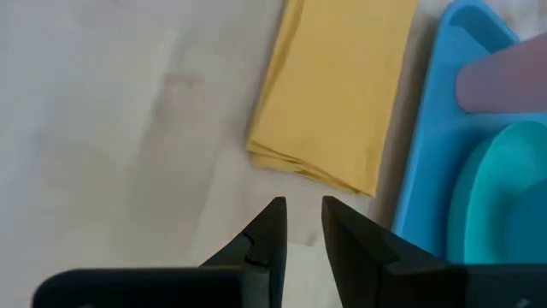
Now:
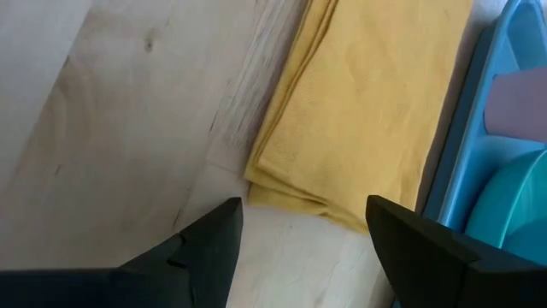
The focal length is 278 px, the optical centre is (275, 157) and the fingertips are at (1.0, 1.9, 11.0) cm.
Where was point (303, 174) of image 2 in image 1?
[281, 143]
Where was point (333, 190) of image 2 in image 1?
[305, 153]
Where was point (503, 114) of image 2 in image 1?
[471, 96]
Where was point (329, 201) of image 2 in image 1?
[303, 161]
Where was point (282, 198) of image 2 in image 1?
[269, 159]
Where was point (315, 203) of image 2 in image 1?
[293, 162]
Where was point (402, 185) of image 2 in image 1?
[367, 155]
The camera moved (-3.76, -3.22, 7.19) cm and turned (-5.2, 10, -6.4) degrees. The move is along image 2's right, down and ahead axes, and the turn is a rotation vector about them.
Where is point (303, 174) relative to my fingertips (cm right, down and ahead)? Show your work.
Same point in image 1: (281, 143)
Lens distortion: small
With the camera's turn undone = (281, 143) rotated by (5.2, -10, 6.4) degrees = (235, 115)
Disparity in x = 235 - 303 = -68 px
Pixels from centre = 235 - 275 = -40 px
Depth = (focal length * move right - pixels from centre * move ahead) / disparity = (278 * (-3.76) - (-40) * 7.19) / (-68) = (-1045.28 - (-287.6)) / (-68) = -757.68 / (-68) = 11.1 cm
Right of the camera = (x - centre x) * depth / focal length = (303 - 275) * 11.1 / 278 = 1.1 cm
Down from the camera = (y - centre y) * depth / focal length = (174 - 157) * 11.1 / 278 = 0.7 cm
From the fingertips = (right, down, depth) - fingertips = (1.1, 0.7, 11.1) - (1.0, 1.9, 11.0) = (0.1, -1.2, 0.1) cm
Between the fingers? maybe
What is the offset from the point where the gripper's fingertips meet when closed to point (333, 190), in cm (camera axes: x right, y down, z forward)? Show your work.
Same point in image 1: (305, 153)
Lens distortion: small
With the camera's turn undone = (305, 153) rotated by (5.2, -10, 6.4) degrees = (258, 128)
Disparity in x = 258 - 333 = -75 px
Pixels from centre = 258 - 275 = -17 px
Depth = (focal length * move right - pixels from centre * move ahead) / disparity = (278 * (-3.76) - (-17) * 7.19) / (-75) = (-1045.28 - (-122.23)) / (-75) = -923.05 / (-75) = 12.3 cm
Right of the camera = (x - centre x) * depth / focal length = (333 - 275) * 12.3 / 278 = 2.6 cm
Down from the camera = (y - centre y) * depth / focal length = (190 - 157) * 12.3 / 278 = 1.5 cm
From the fingertips = (right, down, depth) - fingertips = (2.6, 1.5, 12.3) - (1.0, 1.9, 11.0) = (1.6, -0.4, 1.3) cm
Between the fingers? no
